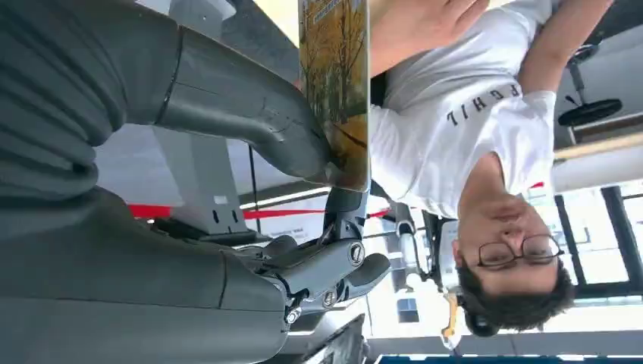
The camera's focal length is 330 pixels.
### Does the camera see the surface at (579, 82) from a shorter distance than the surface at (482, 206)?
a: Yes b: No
b

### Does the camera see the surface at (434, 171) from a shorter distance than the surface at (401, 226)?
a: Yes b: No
a

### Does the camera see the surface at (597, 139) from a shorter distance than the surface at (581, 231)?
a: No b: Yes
b

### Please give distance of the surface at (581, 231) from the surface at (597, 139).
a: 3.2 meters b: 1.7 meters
a

